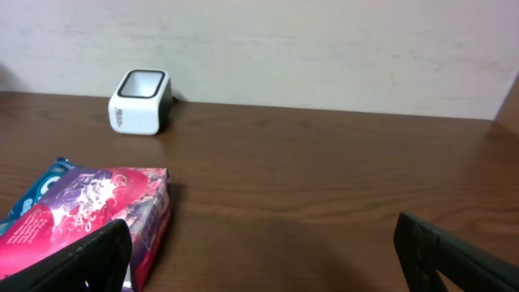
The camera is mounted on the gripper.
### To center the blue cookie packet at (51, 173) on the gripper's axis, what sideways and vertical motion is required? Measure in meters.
left by 0.256 meters, down by 0.095 meters

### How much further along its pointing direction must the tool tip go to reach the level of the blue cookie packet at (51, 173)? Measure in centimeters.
about 20.4 centimeters

